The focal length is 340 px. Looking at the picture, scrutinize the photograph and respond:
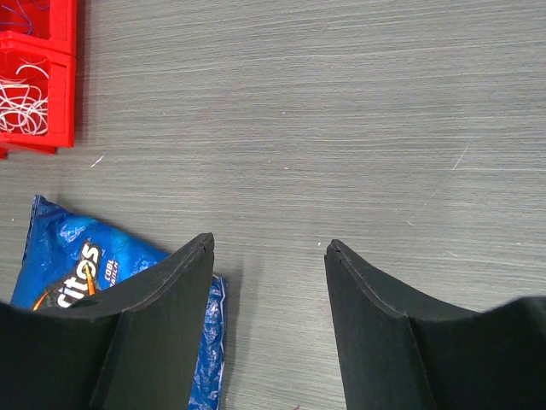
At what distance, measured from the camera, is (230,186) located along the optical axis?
388 millimetres

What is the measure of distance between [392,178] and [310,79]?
144 mm

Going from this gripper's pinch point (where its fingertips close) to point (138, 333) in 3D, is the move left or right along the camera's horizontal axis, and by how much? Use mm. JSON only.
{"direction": "left", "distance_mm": 26}

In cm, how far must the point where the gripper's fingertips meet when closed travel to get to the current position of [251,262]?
23.2

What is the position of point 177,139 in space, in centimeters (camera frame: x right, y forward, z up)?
(-11.8, 41.0, 8.0)

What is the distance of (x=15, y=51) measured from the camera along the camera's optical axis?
0.405m

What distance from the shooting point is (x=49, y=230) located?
403 mm

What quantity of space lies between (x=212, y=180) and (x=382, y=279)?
0.319 metres

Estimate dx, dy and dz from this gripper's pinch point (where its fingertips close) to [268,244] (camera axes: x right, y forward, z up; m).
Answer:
(-0.004, 0.223, -0.026)

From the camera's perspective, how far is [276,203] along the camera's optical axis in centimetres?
37.3

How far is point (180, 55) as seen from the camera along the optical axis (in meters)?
0.418

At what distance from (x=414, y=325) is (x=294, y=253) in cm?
30.8

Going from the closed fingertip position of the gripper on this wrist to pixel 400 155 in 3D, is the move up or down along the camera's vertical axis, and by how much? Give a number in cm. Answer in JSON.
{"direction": "up", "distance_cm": 6.8}

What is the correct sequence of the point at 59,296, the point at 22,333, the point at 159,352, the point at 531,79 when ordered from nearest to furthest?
the point at 22,333, the point at 159,352, the point at 531,79, the point at 59,296

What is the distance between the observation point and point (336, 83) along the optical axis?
366 mm

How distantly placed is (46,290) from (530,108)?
21.82 inches

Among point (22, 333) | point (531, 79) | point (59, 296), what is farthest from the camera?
point (59, 296)

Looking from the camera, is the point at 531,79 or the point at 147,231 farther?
the point at 147,231

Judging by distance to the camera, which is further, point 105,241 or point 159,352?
point 105,241

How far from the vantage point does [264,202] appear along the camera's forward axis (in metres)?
0.377

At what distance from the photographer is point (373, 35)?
36.0cm

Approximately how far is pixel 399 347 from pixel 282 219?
0.307 metres

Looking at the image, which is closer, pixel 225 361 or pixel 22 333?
pixel 22 333

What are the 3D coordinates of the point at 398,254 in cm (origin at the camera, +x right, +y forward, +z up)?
(12.6, 33.8, -5.1)

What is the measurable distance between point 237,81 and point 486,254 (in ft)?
1.062

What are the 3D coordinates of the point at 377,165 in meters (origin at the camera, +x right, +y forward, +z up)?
(0.108, 0.349, 0.041)

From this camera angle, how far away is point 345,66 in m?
0.365
